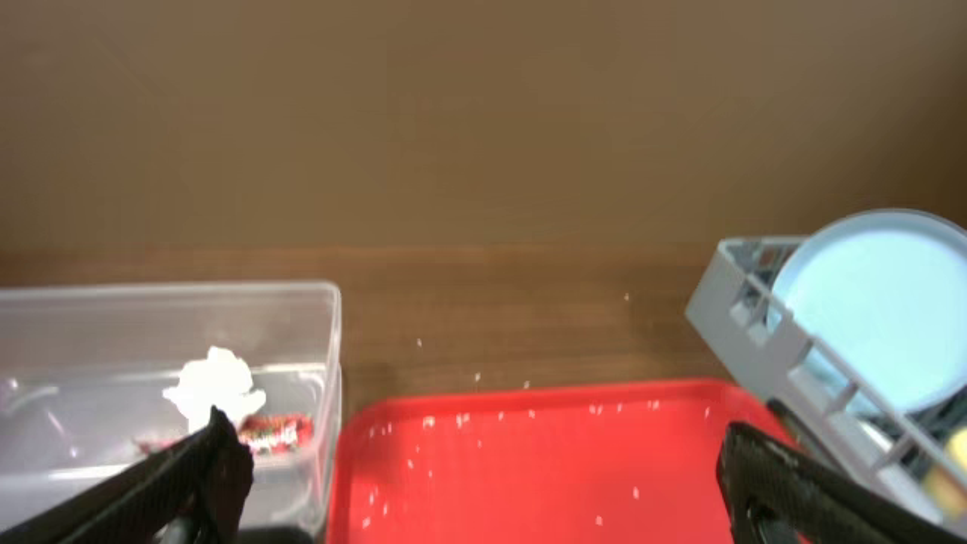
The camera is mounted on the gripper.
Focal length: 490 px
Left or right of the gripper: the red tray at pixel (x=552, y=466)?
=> Right
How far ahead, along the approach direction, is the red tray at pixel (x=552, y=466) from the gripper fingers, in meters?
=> Roughly 0.237 meters
